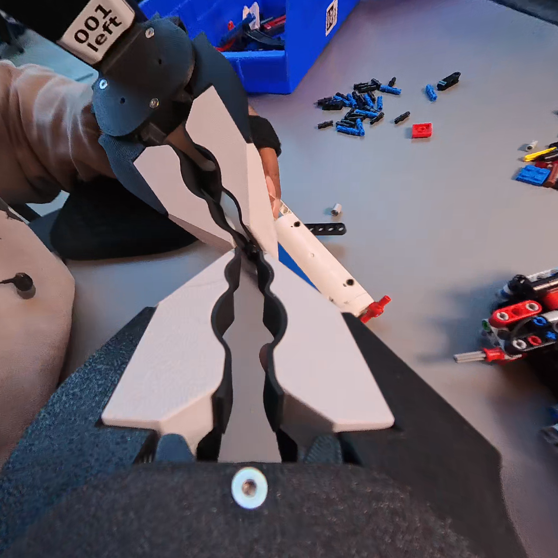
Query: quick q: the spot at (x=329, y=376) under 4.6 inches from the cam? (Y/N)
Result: Y.
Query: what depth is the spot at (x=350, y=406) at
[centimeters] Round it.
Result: 7
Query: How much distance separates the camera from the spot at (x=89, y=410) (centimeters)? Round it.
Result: 6
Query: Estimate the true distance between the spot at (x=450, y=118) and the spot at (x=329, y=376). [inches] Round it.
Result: 13
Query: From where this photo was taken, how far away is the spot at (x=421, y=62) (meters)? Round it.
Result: 0.36
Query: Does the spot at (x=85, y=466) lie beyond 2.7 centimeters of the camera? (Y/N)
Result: Y.
